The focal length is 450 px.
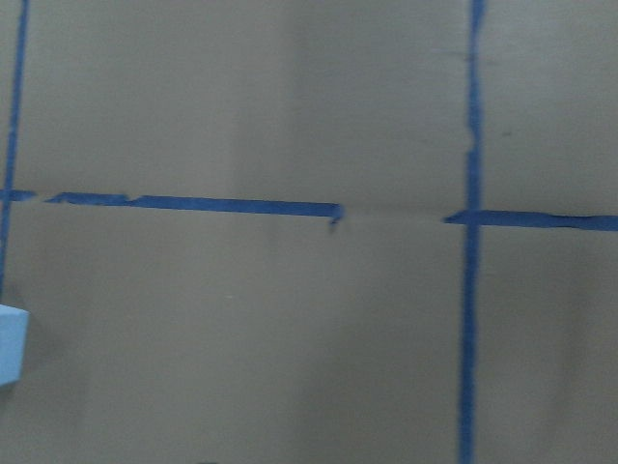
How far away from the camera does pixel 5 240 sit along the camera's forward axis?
400 millimetres

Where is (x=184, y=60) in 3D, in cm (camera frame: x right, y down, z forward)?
(-10.3, -14.0, 36.9)

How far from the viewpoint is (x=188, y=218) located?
0.36 meters

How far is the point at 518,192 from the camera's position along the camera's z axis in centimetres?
29.9

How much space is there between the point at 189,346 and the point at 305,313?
9.8cm

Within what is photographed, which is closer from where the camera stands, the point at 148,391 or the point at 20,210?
the point at 148,391

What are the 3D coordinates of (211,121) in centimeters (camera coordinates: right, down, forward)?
(-7.9, -8.8, 35.9)

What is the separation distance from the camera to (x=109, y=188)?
1.238 ft

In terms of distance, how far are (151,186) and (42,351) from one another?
0.17 m

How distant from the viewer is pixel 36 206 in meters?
0.39

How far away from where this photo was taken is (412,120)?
1.048ft

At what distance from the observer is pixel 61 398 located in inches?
14.71

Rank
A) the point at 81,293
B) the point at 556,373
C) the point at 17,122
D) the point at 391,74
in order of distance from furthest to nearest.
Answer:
the point at 17,122, the point at 81,293, the point at 391,74, the point at 556,373

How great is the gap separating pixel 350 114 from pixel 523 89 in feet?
0.39

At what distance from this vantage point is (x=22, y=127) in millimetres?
404

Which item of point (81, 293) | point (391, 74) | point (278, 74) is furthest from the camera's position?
point (81, 293)

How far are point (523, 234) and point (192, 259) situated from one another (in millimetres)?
243

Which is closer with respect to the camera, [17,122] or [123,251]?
[123,251]

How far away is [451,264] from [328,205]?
3.78 inches

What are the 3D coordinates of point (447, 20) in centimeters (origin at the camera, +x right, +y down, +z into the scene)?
(9.8, -15.0, 31.9)

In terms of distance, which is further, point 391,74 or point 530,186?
point 391,74

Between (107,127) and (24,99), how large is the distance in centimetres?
9.6

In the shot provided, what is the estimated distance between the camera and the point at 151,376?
0.35 m
